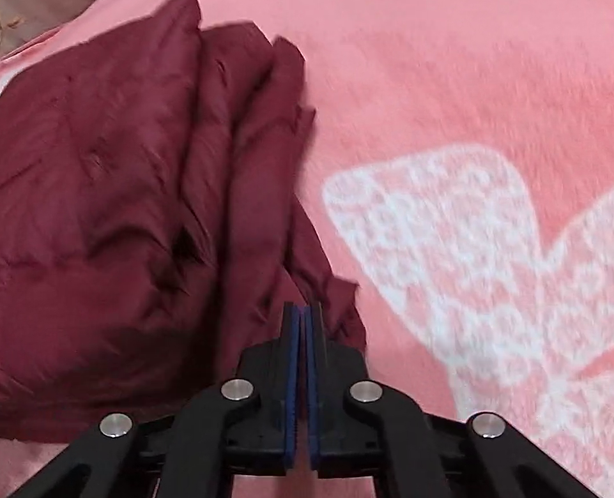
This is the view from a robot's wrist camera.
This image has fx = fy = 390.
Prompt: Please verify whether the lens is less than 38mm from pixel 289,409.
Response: nope

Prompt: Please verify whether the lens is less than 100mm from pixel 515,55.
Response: nope

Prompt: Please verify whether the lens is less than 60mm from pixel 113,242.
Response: nope

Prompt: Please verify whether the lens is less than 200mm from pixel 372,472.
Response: yep

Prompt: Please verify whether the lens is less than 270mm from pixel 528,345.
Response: yep

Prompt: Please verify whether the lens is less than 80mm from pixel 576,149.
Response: nope

